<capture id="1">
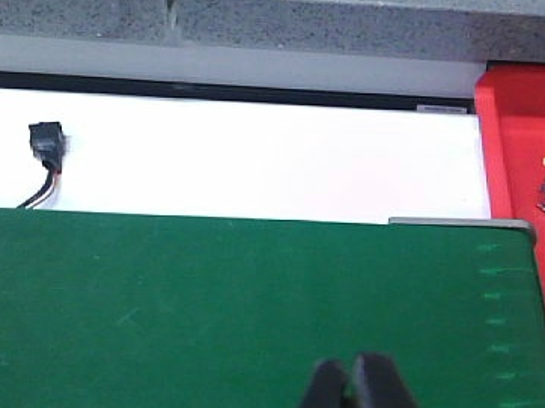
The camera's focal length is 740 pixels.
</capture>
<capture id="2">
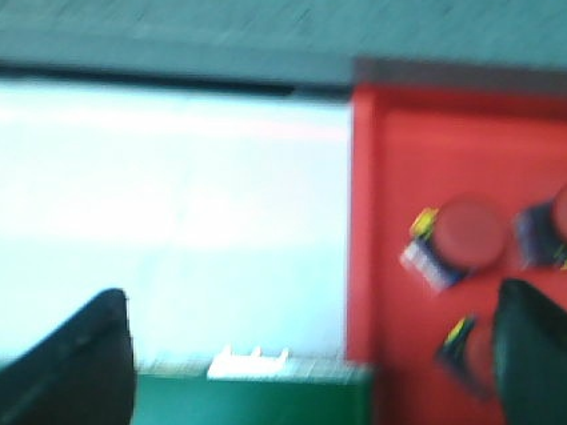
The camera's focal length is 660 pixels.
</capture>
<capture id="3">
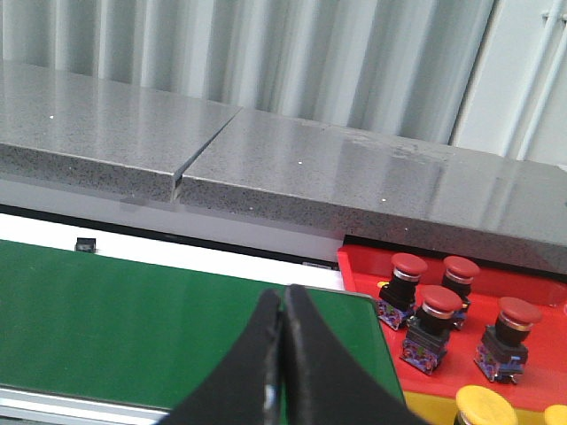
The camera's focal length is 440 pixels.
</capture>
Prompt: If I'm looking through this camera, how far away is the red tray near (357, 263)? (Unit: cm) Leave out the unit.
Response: 56.8

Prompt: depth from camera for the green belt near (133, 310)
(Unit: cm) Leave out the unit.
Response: 31.8

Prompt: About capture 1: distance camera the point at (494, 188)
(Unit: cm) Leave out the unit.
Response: 45.1

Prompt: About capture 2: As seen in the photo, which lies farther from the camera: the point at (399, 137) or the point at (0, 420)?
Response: point at (399, 137)

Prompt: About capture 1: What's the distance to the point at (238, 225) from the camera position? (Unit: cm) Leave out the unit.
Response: 38.9

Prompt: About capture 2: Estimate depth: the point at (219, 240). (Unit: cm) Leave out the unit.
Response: 40.3

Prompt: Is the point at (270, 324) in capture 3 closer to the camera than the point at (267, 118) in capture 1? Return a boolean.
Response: True

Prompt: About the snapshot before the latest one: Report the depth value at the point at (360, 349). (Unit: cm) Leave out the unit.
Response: 35.3

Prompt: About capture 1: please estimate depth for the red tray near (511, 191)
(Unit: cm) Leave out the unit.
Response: 49.0

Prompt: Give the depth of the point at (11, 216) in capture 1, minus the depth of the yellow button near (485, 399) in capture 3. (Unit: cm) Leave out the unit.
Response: 11.3

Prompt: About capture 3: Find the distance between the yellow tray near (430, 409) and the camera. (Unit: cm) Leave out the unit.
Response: 34.8

